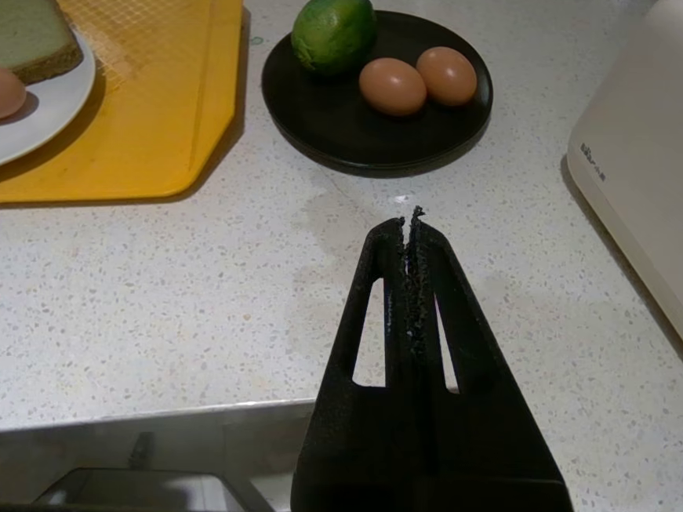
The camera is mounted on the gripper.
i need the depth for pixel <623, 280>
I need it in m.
0.373 meters
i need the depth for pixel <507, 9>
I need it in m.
0.537 meters
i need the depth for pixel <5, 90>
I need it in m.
0.402 meters
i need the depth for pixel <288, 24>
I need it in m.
0.512 meters
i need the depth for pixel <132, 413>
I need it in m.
0.312 meters
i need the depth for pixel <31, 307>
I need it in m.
0.347 meters
